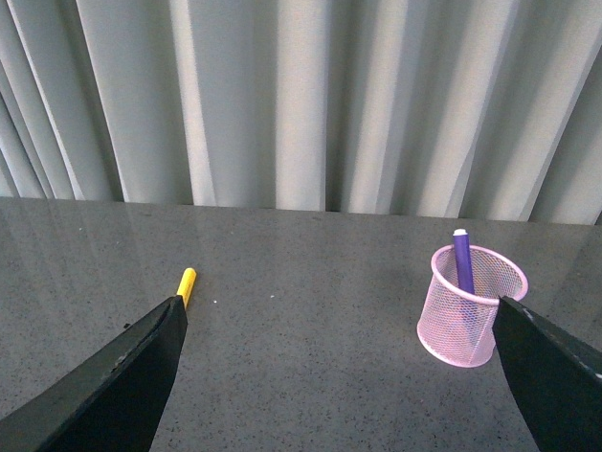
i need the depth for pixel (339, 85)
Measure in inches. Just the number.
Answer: 23.1
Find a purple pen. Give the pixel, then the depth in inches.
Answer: (463, 263), 15.6 in
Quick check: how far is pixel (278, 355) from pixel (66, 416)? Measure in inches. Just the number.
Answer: 13.8
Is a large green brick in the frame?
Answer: nope
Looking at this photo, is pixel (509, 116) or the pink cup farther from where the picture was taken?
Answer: pixel (509, 116)
